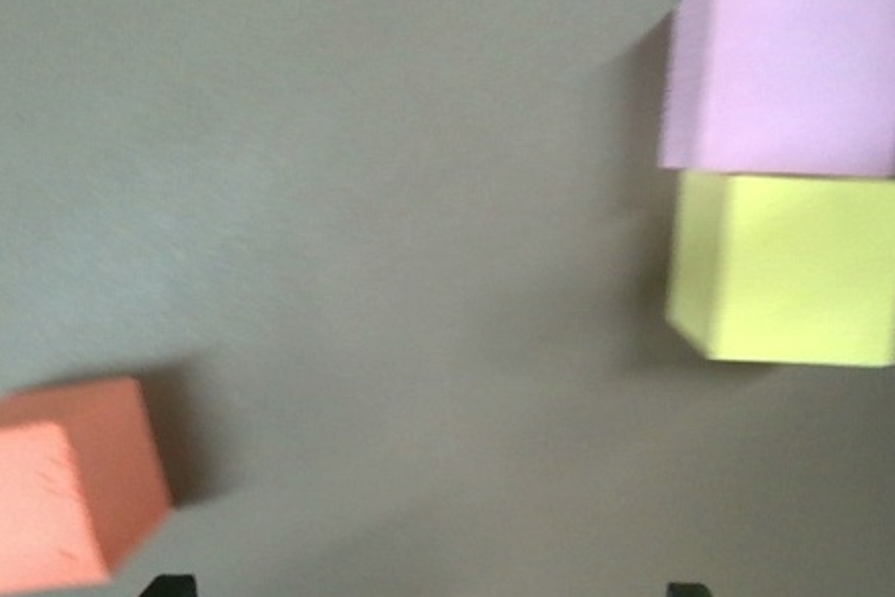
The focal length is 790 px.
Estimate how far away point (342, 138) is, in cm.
30.7
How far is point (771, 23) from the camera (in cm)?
23.9
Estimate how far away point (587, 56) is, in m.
0.298
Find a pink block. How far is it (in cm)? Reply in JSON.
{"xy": [791, 70], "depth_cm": 24.2}
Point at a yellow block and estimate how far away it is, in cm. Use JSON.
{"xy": [791, 268], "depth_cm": 25.1}
